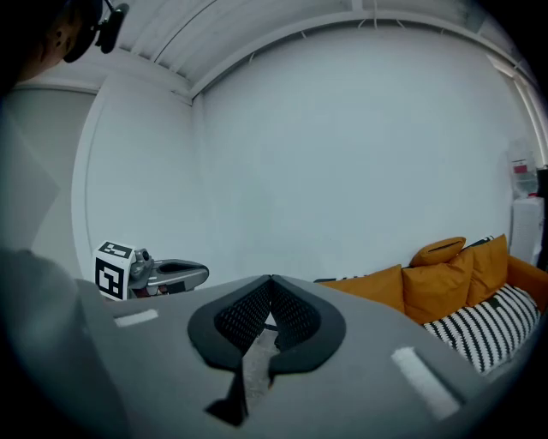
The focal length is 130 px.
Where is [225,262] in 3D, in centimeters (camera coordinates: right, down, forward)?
(-47.4, 45.5, 118.3)

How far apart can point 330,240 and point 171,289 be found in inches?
32.49

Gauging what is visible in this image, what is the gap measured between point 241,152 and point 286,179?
46.6 centimetres

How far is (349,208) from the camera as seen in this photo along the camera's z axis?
28.56 inches

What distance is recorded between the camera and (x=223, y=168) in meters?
1.076

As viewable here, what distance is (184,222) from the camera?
0.958 m

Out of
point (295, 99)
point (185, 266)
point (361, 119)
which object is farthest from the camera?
point (295, 99)

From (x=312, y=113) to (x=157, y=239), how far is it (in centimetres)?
142.3

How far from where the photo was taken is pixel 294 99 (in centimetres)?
77.2

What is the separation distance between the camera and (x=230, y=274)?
117.2 cm

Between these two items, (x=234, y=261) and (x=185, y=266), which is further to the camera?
(x=234, y=261)

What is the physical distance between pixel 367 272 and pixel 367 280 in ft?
0.463

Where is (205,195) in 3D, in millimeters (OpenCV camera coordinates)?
(-687, -212, 1193)

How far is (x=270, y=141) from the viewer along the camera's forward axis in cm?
89.0

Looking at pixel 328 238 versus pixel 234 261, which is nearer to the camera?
pixel 328 238

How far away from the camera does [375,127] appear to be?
0.591 meters

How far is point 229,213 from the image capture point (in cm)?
109.3

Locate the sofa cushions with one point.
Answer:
[444,288]
